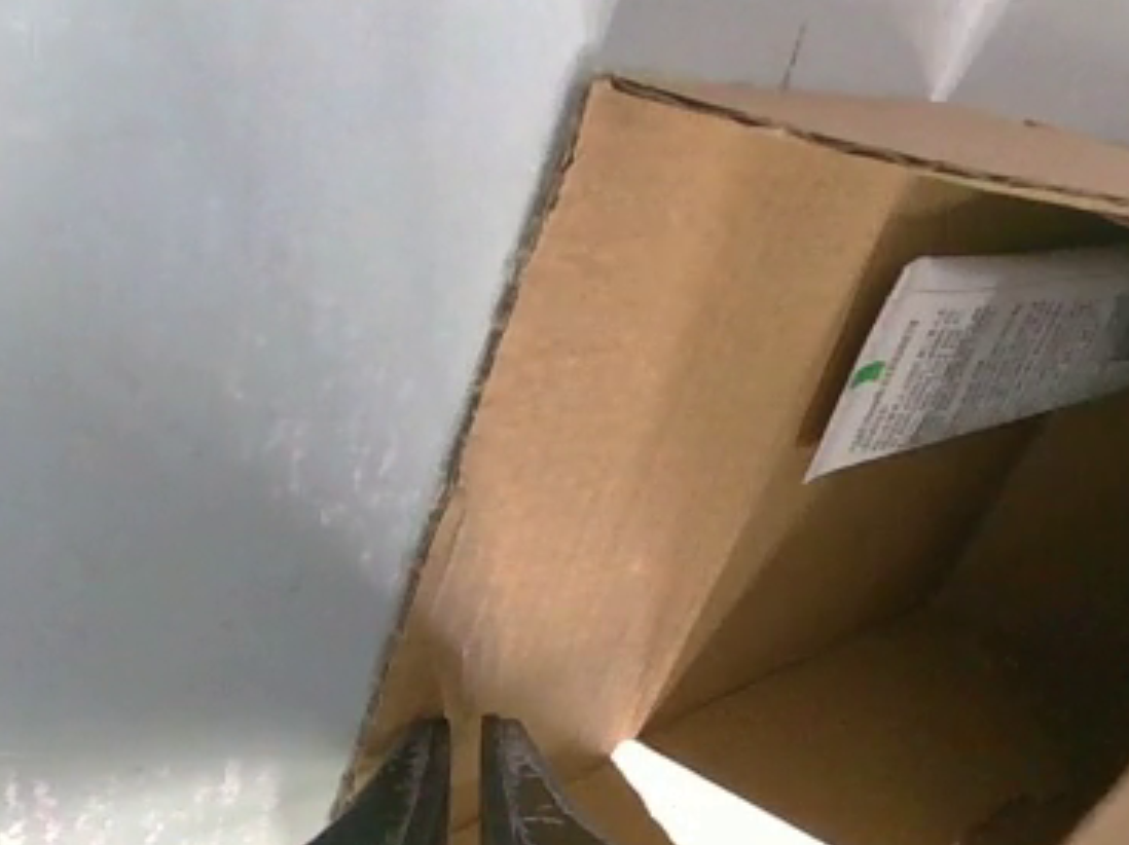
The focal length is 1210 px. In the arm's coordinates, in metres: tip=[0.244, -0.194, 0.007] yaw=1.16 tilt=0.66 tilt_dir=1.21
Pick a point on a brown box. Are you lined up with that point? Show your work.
Brown box: at (1093, 664)
Where the gripper would land if lowered vertically: (445, 707)
Error right in the picture ≈ 0.137 m
Error up in the picture ≈ -0.072 m, ignoring height (the point only appears above the landing spot because of the viewpoint)
Picture right, in the arm's axes = (cos(yaw), sin(yaw)) = (cos(1.16), sin(1.16)) = (0.399, 0.917)
Picture up, in the arm's axes = (-sin(yaw), cos(yaw)) = (-0.917, 0.399)
Move = error right · picture right + error up · picture up = 0.137 · (0.399, 0.917) + (-0.072) · (-0.917, 0.399) = (0.121, 0.097) m
Goal = tip + move = (0.244, -0.194) + (0.121, 0.097) = (0.365, -0.097) m
Distance to move = √(0.121² + 0.097²) = 0.155 m
Lined up (within 0.02 m)? 0.155 ≥ 0.02, so no
